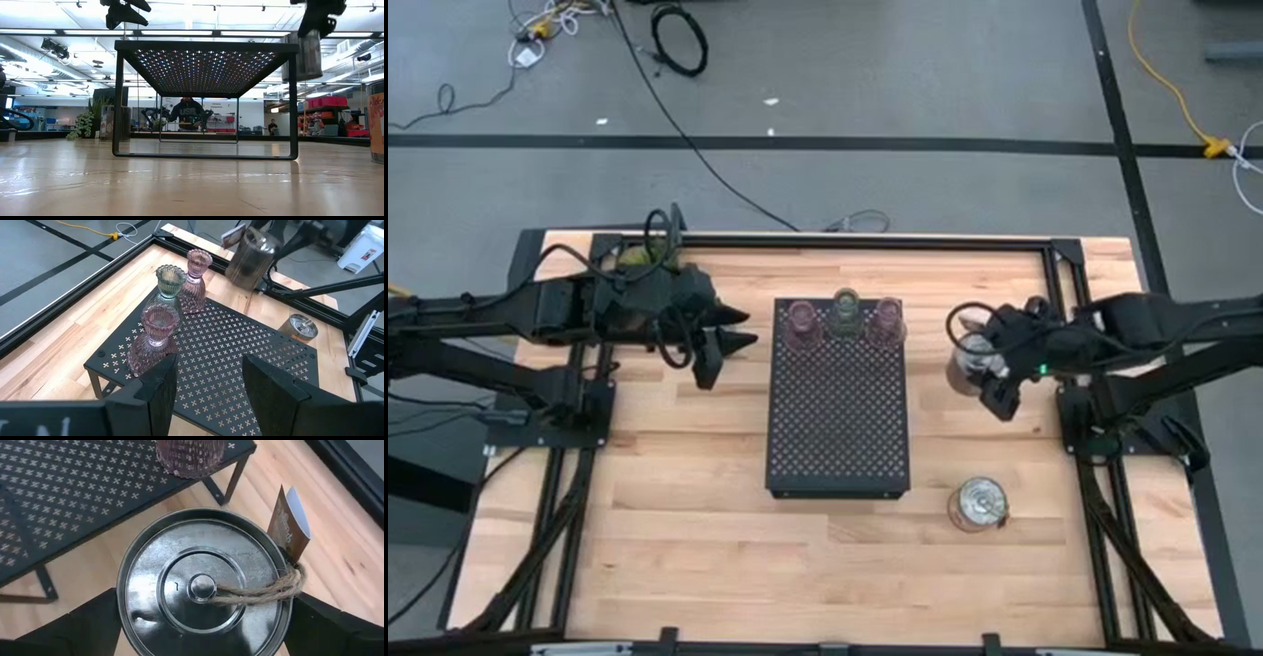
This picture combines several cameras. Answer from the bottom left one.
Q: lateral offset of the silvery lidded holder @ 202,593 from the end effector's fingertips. Just about 1 millimetre right.
